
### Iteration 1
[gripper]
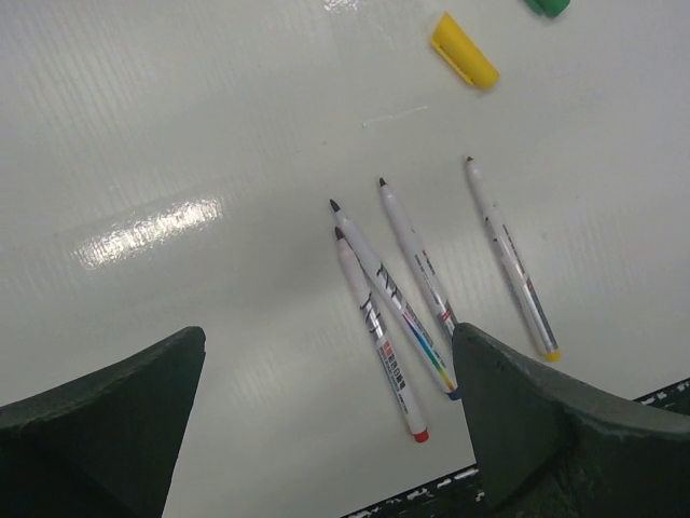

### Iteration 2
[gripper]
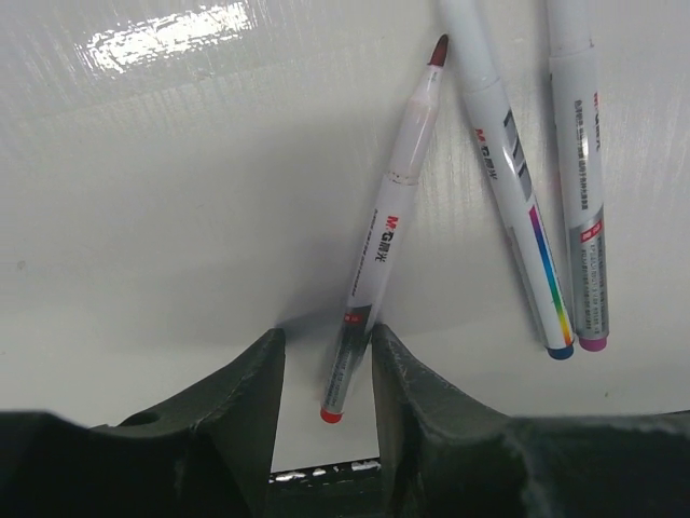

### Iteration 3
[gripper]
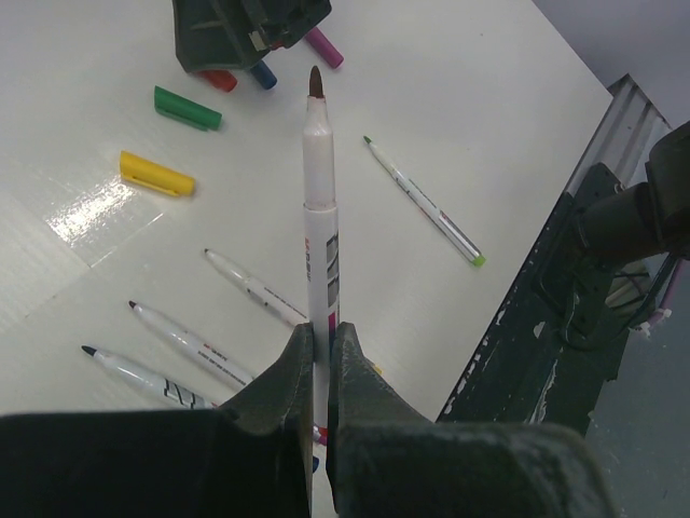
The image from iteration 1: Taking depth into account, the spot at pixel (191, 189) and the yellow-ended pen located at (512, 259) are 175 millimeters apart.
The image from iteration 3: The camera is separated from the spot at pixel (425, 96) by 373 millimeters.
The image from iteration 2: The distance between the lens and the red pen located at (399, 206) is 123 millimeters.
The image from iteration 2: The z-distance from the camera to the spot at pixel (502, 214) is 122 millimeters.
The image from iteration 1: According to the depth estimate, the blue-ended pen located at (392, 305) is 231 millimeters from the camera.
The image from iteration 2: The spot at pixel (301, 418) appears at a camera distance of 175 millimeters.
